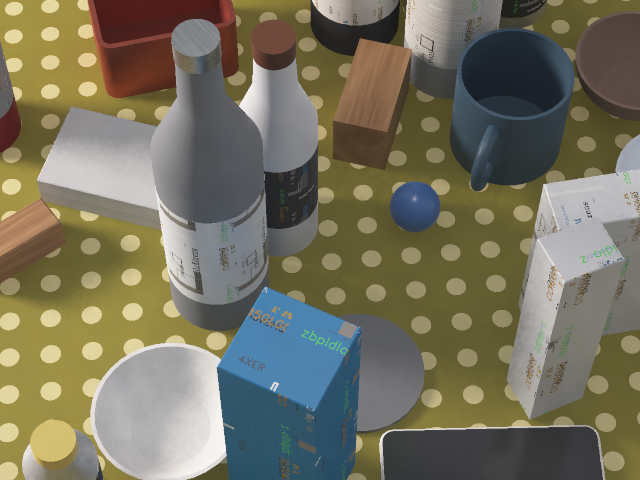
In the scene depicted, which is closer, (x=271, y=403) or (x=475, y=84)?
(x=271, y=403)

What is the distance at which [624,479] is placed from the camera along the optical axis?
3.784ft

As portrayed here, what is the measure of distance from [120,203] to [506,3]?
0.370 m

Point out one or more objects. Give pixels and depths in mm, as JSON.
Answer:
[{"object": "bin", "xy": [153, 53], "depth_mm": 1299}, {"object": "box", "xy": [290, 393], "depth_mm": 964}]

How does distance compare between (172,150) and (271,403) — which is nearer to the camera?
(271,403)

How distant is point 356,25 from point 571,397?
0.364 metres

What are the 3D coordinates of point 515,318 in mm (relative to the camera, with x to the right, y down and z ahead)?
(149, 60, 1224)

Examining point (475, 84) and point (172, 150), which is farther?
point (475, 84)

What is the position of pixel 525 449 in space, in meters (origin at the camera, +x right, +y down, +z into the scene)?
(0.148, 0.151, 1.157)

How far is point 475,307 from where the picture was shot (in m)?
1.230

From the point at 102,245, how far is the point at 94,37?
0.198 metres

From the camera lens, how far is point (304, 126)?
1.134 m

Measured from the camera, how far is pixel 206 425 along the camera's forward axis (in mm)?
1171

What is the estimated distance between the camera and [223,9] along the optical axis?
1.343 m

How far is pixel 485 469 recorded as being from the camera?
114.8 cm

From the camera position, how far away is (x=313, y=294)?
1.236 metres

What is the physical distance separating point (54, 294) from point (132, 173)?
4.44 inches

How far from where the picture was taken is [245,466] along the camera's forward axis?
1081mm
